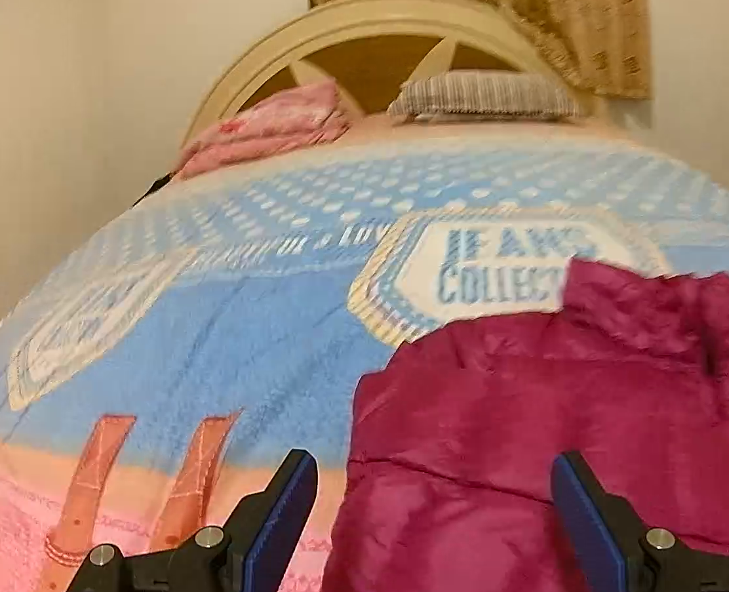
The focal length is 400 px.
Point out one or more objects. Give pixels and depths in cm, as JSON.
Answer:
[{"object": "headboard", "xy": [363, 23], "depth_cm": 134.1}, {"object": "jacket", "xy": [625, 455], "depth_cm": 16.4}]

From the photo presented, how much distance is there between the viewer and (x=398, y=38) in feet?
4.444

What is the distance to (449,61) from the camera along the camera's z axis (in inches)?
54.10

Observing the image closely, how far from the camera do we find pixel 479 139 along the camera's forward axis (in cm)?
92.5

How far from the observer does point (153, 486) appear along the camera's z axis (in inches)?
8.67

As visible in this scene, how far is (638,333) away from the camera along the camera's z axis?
227mm

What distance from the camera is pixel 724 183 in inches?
51.12

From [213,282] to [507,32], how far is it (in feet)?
4.841

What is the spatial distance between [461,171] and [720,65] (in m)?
1.671

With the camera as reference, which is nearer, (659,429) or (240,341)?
(659,429)

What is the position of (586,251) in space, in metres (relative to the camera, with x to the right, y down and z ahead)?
(0.228, -0.053, 0.377)

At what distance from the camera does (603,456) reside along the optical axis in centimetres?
16.6

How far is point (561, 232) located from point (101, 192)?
2228mm

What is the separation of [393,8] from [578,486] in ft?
5.550

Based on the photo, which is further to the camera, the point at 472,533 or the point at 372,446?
the point at 372,446

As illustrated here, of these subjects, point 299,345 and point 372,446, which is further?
point 299,345

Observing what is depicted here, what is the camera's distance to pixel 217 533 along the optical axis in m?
0.070

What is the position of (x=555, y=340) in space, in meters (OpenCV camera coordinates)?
(0.121, 0.027, 0.236)
